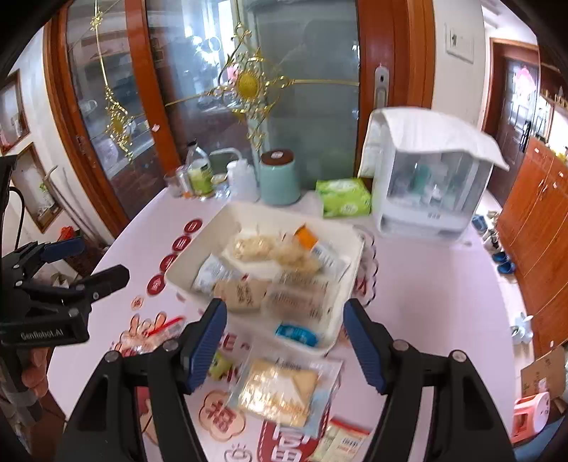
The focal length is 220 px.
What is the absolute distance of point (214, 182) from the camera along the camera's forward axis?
0.64 m

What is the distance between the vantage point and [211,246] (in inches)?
18.24

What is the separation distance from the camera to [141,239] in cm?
56.9

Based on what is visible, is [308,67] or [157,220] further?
[157,220]

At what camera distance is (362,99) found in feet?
1.49

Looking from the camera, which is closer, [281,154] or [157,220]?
[281,154]

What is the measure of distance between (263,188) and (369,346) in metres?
0.55

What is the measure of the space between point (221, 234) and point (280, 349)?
291 millimetres

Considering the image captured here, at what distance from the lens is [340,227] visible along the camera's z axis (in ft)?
1.34

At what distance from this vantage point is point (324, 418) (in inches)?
9.17

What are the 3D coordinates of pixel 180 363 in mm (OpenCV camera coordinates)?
(-41, 51, 67)

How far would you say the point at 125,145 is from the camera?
0.73 m

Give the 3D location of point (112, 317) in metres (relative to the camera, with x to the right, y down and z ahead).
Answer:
(-0.417, 0.202, 0.373)

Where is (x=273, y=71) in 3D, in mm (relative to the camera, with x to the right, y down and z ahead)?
(-27, -418, 458)

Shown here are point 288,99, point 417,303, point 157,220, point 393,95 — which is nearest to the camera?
point 417,303

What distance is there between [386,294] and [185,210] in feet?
2.00

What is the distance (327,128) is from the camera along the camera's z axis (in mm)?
548

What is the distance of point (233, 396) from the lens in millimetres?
262

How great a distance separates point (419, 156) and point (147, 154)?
97.7 centimetres

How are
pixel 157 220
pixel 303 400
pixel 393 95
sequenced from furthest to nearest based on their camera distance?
pixel 157 220
pixel 393 95
pixel 303 400

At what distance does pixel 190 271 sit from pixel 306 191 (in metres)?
0.41

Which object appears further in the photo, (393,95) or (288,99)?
(288,99)

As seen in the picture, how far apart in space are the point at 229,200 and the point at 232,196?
0.02m
